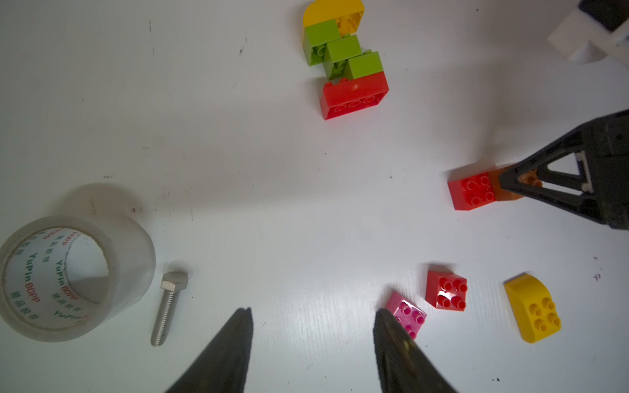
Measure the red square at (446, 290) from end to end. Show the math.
Real span ≈ 3.4 cm
Opposite edges: (445, 308), (448, 273)
Span in pixels = √((448 - 445)² + (308 - 273)²) = 35 px
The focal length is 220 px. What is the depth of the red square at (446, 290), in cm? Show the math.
Depth = focal length × real span / span in pixels = 220 × 3.4 / 35 = 21.4 cm
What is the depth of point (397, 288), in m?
0.242
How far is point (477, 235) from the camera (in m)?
0.250
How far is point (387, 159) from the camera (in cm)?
24.7
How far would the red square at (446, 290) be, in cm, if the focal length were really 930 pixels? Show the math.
Depth = focal length × real span / span in pixels = 930 × 3.4 / 35 = 90.3 cm
